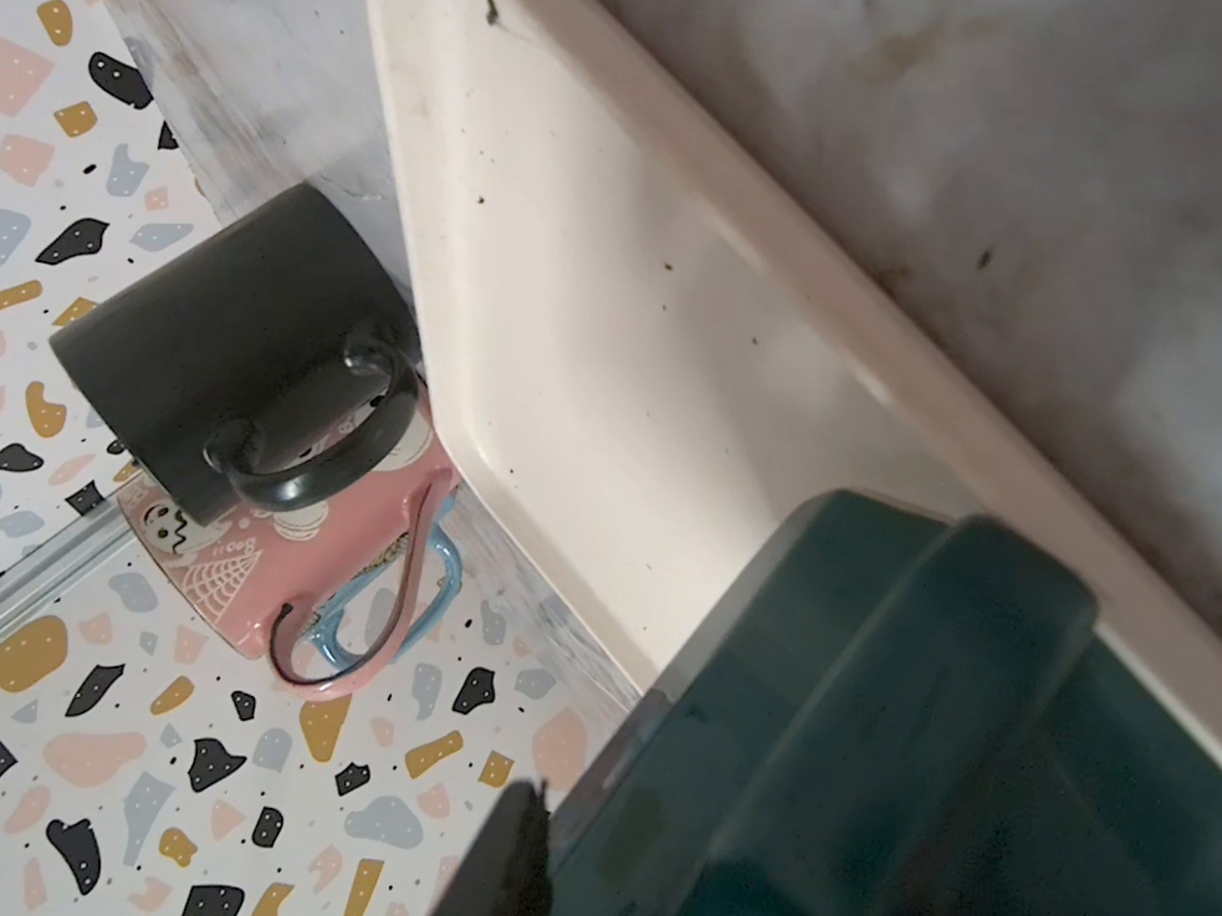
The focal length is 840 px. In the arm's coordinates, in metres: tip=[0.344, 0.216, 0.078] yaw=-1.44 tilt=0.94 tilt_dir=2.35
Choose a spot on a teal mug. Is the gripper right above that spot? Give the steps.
Teal mug: pixel (898, 769)
Where the gripper would land: (975, 479)
Error right in the picture ≈ 0.013 m (as if seen from straight overhead; perspective puts the point's pixel left of the landing spot)
Error up in the picture ≈ 0.024 m (as if seen from straight overhead; perspective puts the point's pixel below the landing spot)
Picture right, in the arm's axes = (cos(yaw), sin(yaw)) = (cos(-1.44), sin(-1.44)) = (0.130, -0.991)
Picture up, in the arm's axes = (-sin(yaw), cos(yaw)) = (0.991, 0.130)
Move = error right × picture right + error up × picture up = 0.013 × (0.130, -0.991) + 0.024 × (0.991, 0.130) = (0.025, -0.010) m
New position = tip + move = (0.344, 0.216) + (0.025, -0.010) = (0.369, 0.206) m
Length of the move = √(0.025² + (-0.010)²) = 0.027 m
Lined up (within 0.02 m)? 0.027 ≥ 0.02, so no
